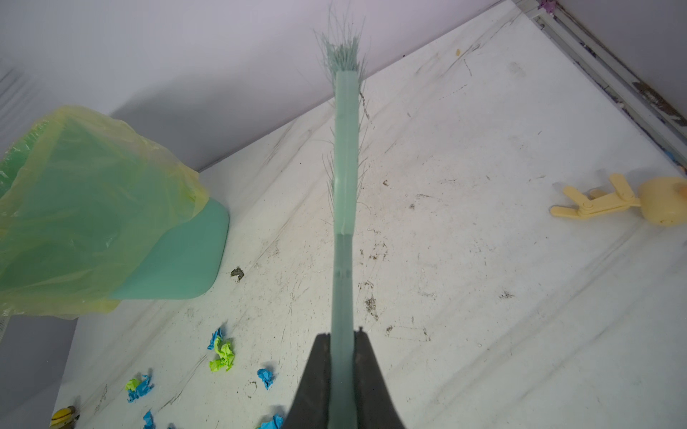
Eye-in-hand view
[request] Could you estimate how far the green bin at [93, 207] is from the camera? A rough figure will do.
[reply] Its depth is about 27 cm.
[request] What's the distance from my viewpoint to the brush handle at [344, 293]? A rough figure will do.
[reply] The camera is 9 cm from the brush handle at [344, 293].
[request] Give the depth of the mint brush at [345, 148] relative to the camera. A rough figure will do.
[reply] I'd say 10 cm.
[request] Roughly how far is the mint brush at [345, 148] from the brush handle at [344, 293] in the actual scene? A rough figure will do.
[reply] ~5 cm
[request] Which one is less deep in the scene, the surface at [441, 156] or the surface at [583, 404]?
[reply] Pretty sure it's the surface at [583, 404].
